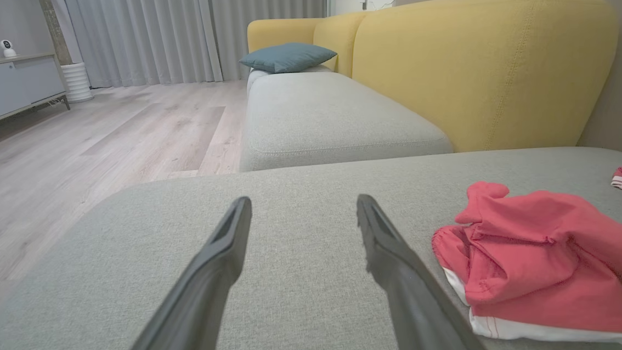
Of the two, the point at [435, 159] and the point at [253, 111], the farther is the point at [253, 111].
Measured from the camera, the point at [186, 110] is 2.24 metres away.
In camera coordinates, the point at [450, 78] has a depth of 0.76 metres.
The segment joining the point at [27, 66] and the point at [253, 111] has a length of 2.32 metres.
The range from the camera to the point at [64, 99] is 2.34 metres.
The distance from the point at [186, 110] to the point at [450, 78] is 2.09 metres.
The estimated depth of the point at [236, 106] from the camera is 2.32 metres.
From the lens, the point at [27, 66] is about 1.91 metres away.
